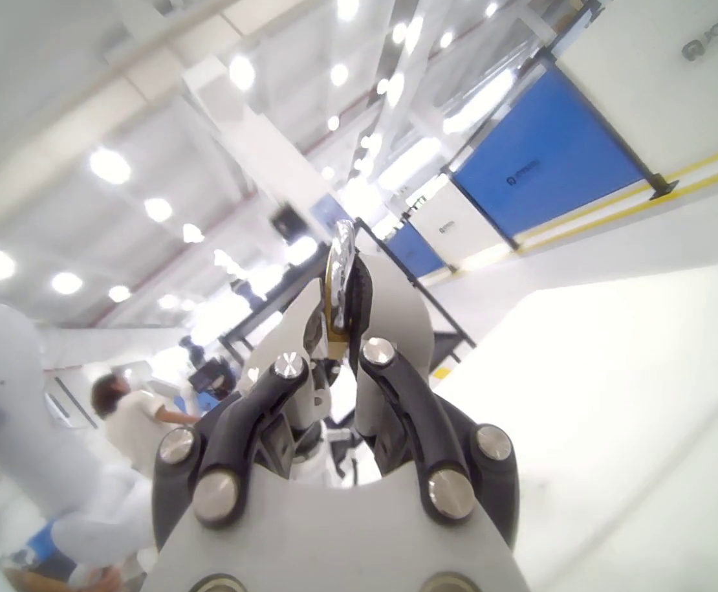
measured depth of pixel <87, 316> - 473 centimeters
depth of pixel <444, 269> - 475 centimeters
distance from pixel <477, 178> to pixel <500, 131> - 64 centimeters
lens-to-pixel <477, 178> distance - 309 centimeters
